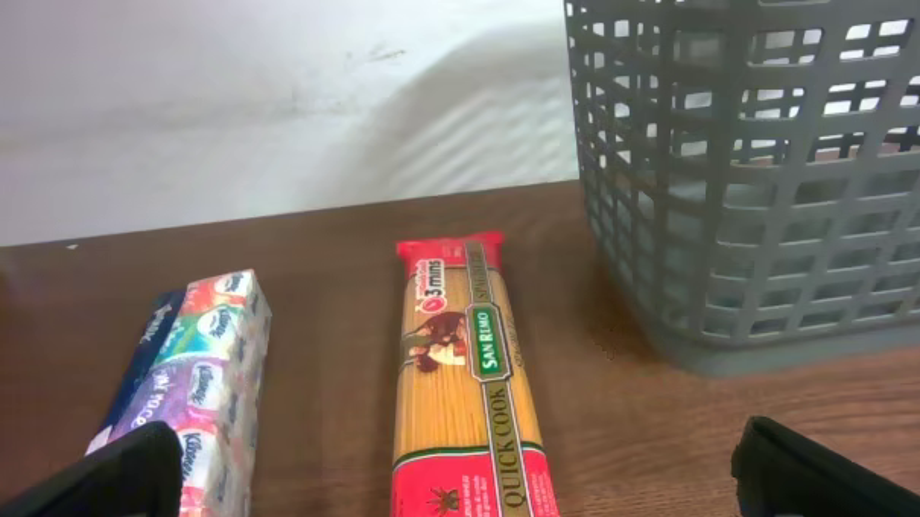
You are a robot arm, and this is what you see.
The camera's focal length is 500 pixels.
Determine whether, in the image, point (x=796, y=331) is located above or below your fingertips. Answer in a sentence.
In the image, point (x=796, y=331) is above the fingertips.
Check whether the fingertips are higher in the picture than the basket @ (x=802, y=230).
No.
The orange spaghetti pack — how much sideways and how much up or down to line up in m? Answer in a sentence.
Move the gripper 0.007 m to the left and 0.130 m down.
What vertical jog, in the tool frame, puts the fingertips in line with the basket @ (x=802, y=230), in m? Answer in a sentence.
For the arm to point straight at the basket @ (x=802, y=230), its up/down shift in the gripper's own frame is 0.022 m down.
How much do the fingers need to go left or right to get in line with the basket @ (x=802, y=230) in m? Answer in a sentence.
I'd say 0.170 m to the right.
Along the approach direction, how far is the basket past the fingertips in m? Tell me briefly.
Close to 0.176 m.
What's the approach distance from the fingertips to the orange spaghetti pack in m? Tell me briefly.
Close to 0.109 m.
